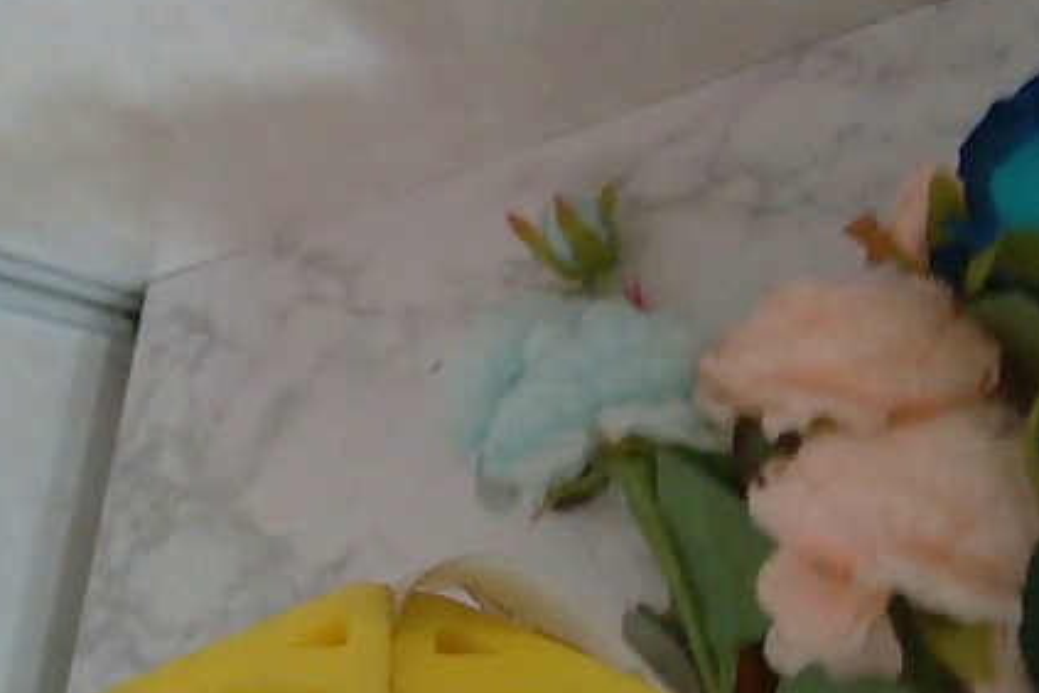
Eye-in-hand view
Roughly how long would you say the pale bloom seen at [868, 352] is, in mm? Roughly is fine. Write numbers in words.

sixty-three millimetres

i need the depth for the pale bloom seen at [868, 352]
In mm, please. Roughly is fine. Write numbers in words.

two hundred ten millimetres

